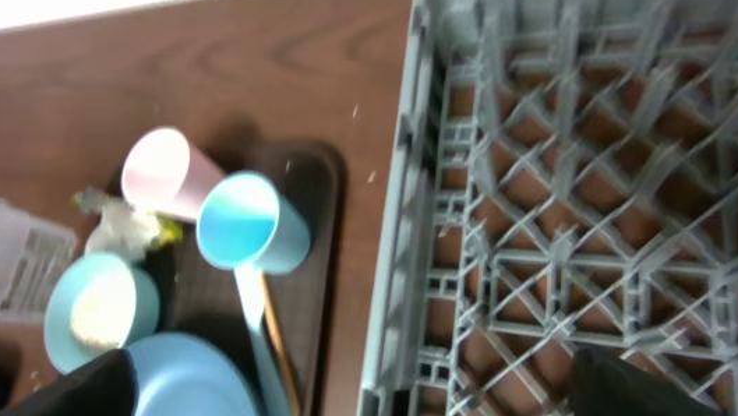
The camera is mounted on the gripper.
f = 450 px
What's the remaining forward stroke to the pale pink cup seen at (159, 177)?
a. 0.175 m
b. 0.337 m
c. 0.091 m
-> b.
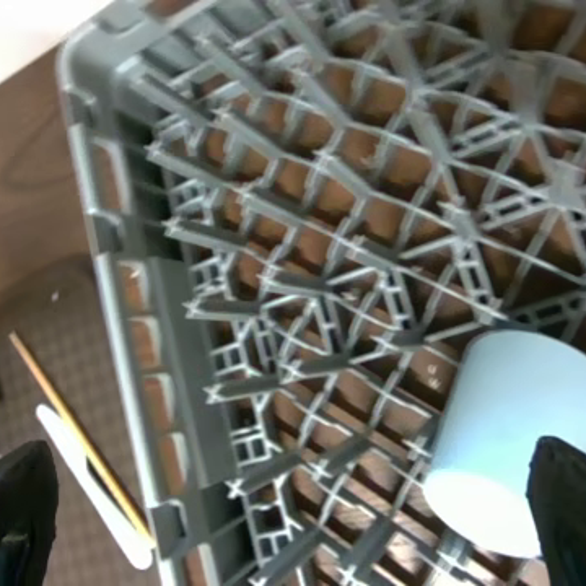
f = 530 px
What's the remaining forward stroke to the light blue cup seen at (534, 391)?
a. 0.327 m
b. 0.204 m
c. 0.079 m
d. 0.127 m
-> d.
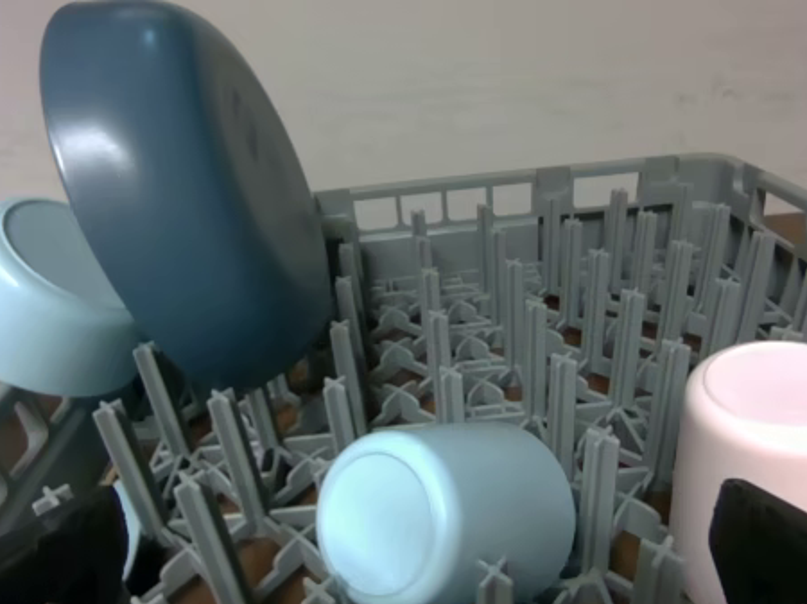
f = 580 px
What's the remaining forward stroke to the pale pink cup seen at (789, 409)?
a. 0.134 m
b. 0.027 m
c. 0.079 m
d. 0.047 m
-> c.
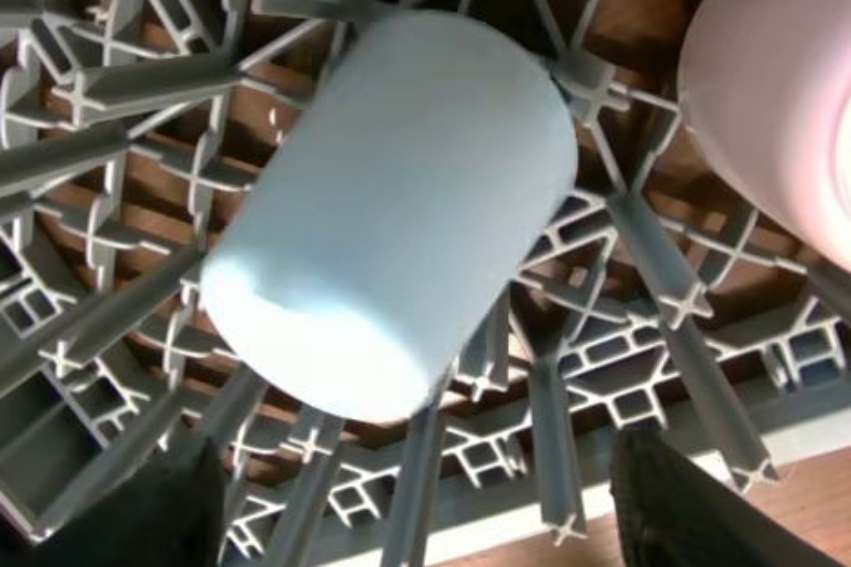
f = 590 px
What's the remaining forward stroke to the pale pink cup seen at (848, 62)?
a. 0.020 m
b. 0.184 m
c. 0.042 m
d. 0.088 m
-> a.
